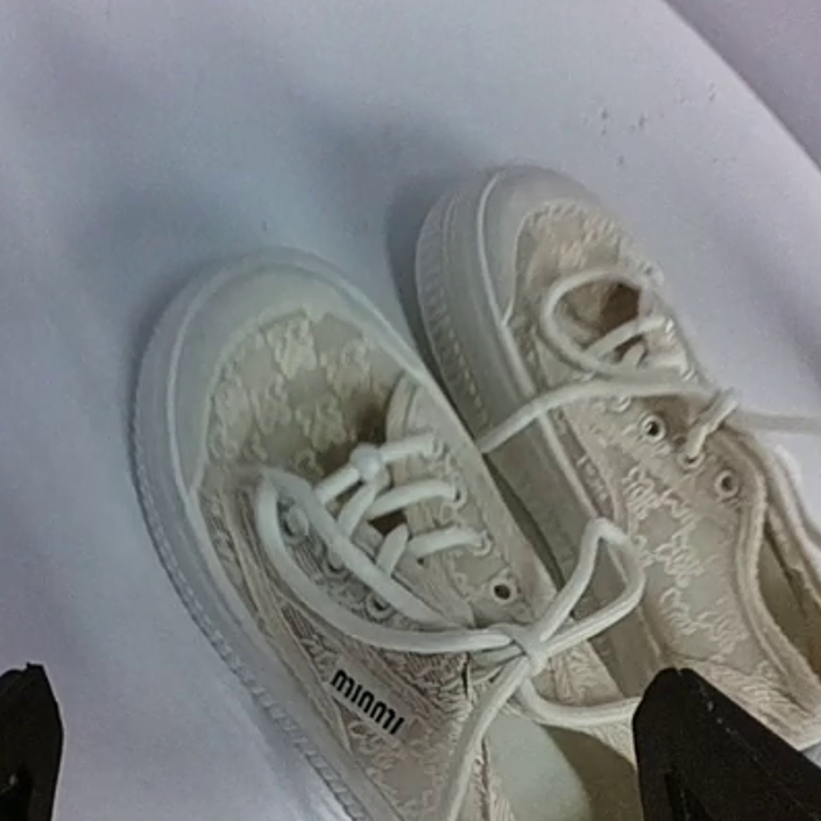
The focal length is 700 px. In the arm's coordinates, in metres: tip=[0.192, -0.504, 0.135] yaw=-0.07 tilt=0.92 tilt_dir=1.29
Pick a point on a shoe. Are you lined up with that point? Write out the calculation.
Shoe: at (573, 379)
Going straight down, the gripper lands at: (257, 690)
Offset right in the image ≈ 0.092 m
Offset up in the image ≈ 0.095 m
Image right, in the arm's axes = (cos(yaw), sin(yaw)) = (cos(-0.07), sin(-0.07)) = (0.998, -0.070)
Image up, in the arm's axes = (-sin(yaw), cos(yaw)) = (0.070, 0.998)
Move = offset right · image right + offset up · image up = 0.092 · (0.998, -0.070) + 0.095 · (0.070, 0.998) = (0.098, 0.088) m
New position = tip + move = (0.192, -0.504) + (0.098, 0.088) = (0.290, -0.416) m
Length of the move = √(0.098² + 0.088²) = 0.132 m
Lined up (within 0.02 m)? 0.132 ≥ 0.02, so no
